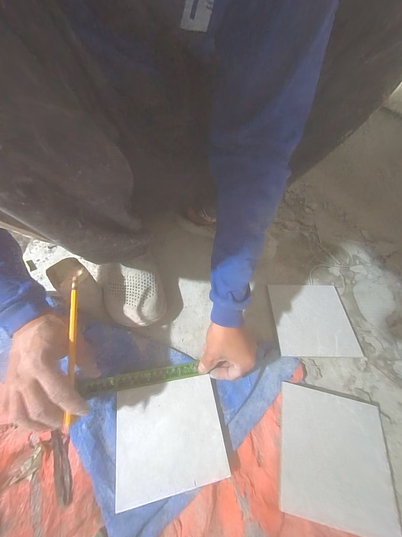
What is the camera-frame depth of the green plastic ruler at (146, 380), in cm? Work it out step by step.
Opposite edges: (78, 389), (198, 370)
Physical size across the view ≈ 19.6 cm
Size in pixels = √((198 - 78)² + (389 - 370)²) = 121 px
Focal length ≈ 200 px
Distance = focal length × physical size / size in pixels = 200 × 19.6 / 121 = 32.4 cm
